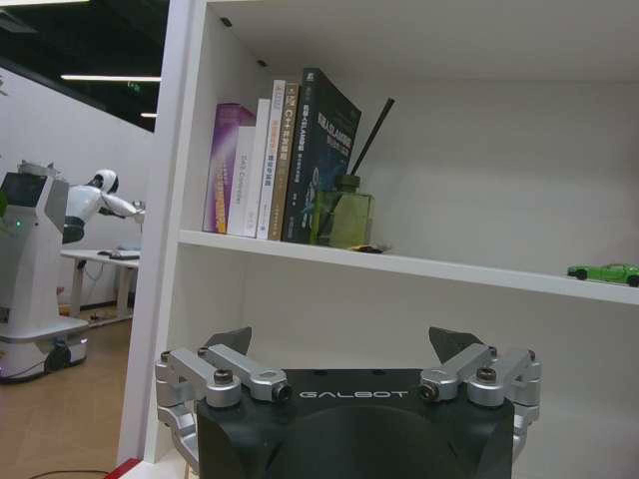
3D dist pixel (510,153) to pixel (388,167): 8.1 inches
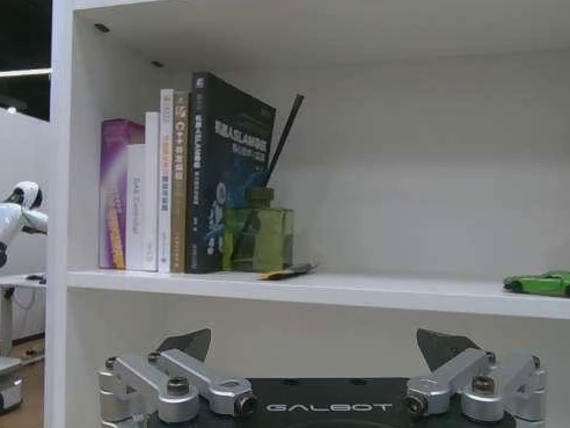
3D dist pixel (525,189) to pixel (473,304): 11.2 inches
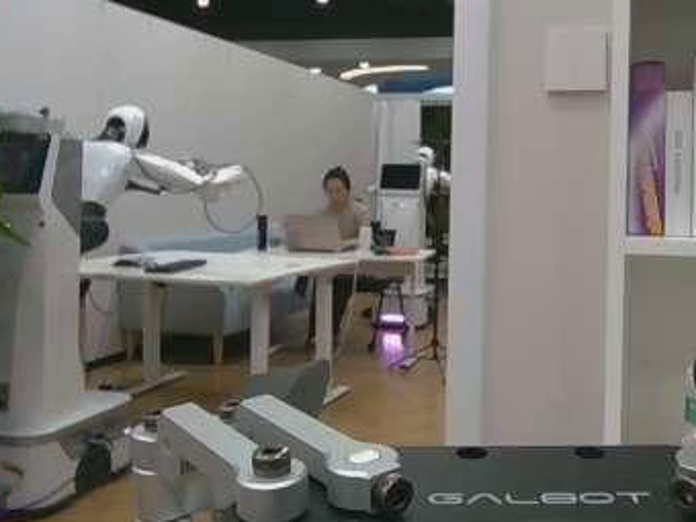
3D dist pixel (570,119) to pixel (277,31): 239.5 inches
